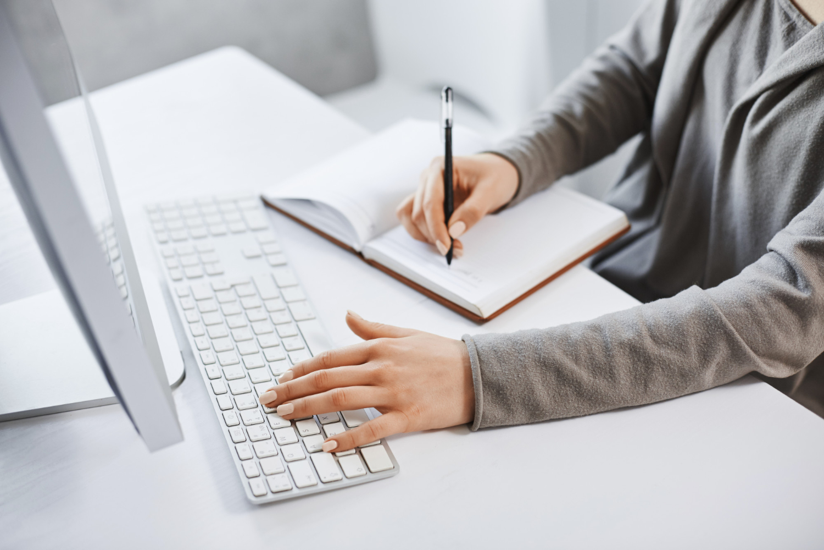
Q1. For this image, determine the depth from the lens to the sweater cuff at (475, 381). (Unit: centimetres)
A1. approximately 70.4 centimeters

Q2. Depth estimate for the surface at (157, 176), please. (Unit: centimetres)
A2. approximately 100.6 centimeters

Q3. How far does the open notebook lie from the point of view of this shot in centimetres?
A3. approximately 85.0 centimeters

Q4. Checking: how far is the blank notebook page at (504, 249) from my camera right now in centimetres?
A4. approximately 84.4 centimeters

